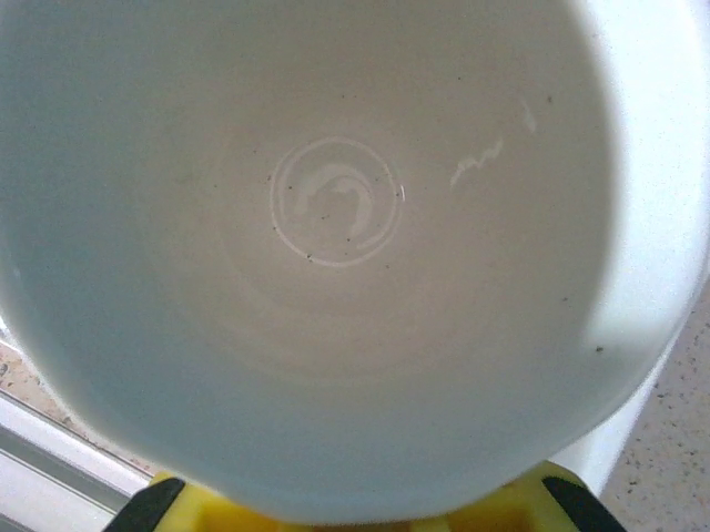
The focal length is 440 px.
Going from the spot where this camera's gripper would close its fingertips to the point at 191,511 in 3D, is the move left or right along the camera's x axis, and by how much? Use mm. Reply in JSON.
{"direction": "left", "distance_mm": 23}

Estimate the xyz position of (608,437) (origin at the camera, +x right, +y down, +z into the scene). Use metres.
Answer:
(0.119, 0.079, 0.203)

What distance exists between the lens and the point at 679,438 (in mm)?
218

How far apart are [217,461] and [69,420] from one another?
0.554ft

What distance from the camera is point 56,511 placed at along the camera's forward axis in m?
0.172

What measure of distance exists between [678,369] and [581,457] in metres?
0.071

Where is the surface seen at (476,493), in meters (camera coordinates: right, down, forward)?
(0.014, 0.026, 0.051)

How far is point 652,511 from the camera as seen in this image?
213 mm

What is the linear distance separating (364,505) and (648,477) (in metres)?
0.231

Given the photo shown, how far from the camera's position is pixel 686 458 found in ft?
0.714

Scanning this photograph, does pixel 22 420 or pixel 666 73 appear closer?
pixel 666 73

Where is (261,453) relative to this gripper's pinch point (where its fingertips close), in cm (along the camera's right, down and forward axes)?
(-1.3, -1.2, -3.9)

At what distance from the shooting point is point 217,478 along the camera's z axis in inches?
1.94

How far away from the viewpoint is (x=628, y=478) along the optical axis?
21.2 cm

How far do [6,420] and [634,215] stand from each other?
8.72 inches

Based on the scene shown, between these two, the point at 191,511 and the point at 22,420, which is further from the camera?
the point at 22,420

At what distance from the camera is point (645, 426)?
215 millimetres

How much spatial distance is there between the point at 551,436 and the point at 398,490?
1.9cm

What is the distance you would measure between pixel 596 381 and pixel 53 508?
208 millimetres

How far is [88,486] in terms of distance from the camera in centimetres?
17.5

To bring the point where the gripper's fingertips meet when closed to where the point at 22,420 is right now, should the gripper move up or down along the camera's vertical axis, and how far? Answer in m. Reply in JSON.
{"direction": "down", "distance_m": 0.026}

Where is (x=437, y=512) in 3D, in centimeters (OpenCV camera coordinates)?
(0.9, 2.8, 5.0)

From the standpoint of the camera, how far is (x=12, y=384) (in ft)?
0.576

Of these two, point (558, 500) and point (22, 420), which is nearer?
point (558, 500)

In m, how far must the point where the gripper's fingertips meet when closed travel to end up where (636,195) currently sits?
0.067
